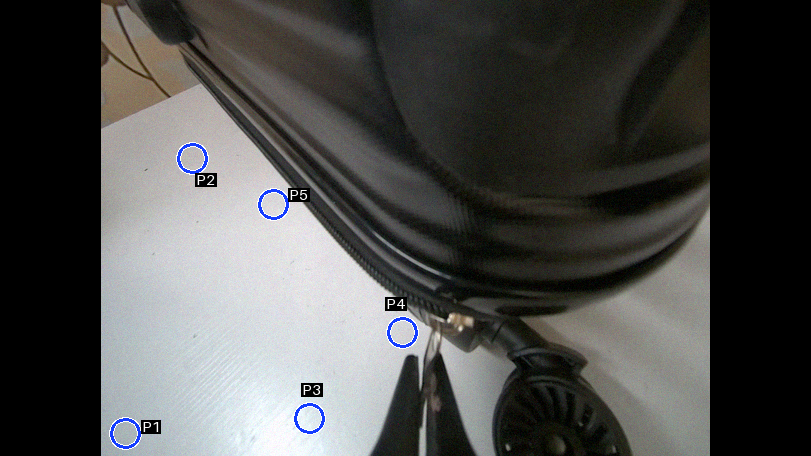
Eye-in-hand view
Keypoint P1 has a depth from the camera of 17.5 cm.
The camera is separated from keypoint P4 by 18.0 cm.
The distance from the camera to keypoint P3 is 16.1 cm.
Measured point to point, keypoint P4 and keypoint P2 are 36.6 cm apart.
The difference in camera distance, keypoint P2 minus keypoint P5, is 7.7 cm.
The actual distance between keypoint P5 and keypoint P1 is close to 18.4 cm.
